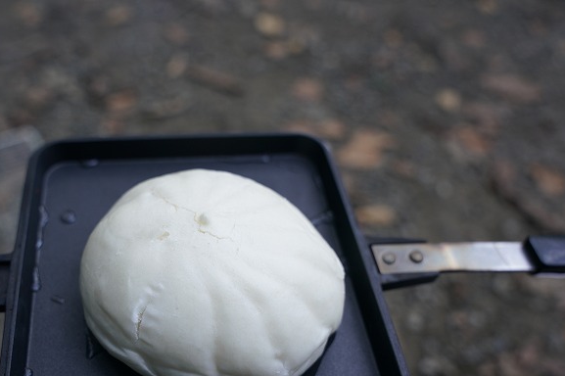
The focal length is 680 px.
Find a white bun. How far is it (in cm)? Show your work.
Pixel: (211, 285)
Opposite edges: (84, 254), (341, 316)
Apparent span = √((341 − 84)² + (316 − 254)²) = 264 px
Actual span ≈ 9.4 cm
Distance from the camera = focal length × actual span ÷ apparent span = 680 × 9.4 ÷ 264 = 24.2 cm
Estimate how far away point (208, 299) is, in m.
0.234
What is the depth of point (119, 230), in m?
0.253
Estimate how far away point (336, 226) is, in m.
0.292
